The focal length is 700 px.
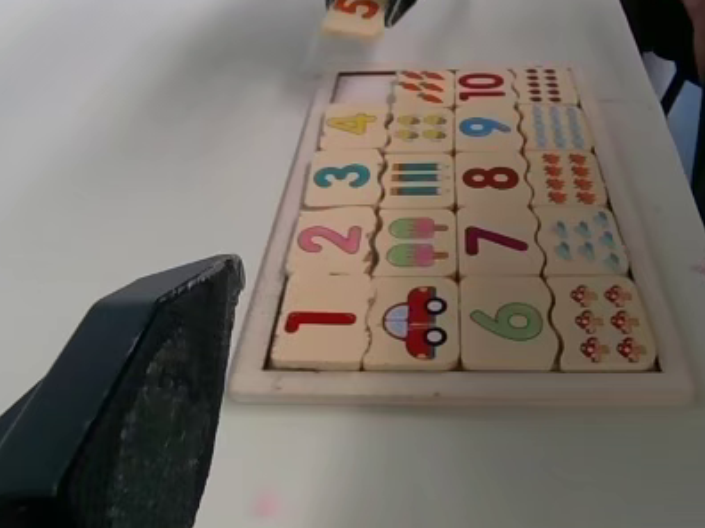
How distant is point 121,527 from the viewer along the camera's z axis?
2.63 inches

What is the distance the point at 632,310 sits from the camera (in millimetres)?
218

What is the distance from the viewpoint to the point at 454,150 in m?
0.290

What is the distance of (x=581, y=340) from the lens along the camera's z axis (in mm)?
211

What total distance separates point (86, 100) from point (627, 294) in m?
0.273

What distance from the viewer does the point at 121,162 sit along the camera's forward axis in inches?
12.20

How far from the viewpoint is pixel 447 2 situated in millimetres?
409

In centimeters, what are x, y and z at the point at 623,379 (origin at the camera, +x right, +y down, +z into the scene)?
(7.9, 3.4, 20.1)

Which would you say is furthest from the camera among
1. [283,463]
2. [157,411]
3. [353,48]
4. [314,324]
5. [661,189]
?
[353,48]

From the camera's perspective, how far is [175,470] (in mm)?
79

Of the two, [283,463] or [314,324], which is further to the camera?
[314,324]

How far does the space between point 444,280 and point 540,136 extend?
0.096m

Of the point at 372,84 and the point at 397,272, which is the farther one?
the point at 372,84

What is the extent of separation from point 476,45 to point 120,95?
0.609ft

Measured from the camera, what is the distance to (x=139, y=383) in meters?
0.070

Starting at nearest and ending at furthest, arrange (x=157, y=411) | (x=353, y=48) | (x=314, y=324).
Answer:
1. (x=157, y=411)
2. (x=314, y=324)
3. (x=353, y=48)

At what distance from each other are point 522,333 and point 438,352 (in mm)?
27

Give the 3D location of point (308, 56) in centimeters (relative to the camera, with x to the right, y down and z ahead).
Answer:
(-2.3, -11.1, 37.0)

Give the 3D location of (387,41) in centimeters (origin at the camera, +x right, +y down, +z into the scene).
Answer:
(1.9, -12.2, 37.5)

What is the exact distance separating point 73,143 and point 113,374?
11.27 inches

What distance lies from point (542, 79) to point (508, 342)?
16.6 centimetres

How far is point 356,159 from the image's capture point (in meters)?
0.291

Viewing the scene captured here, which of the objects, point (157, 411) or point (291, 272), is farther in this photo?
point (291, 272)
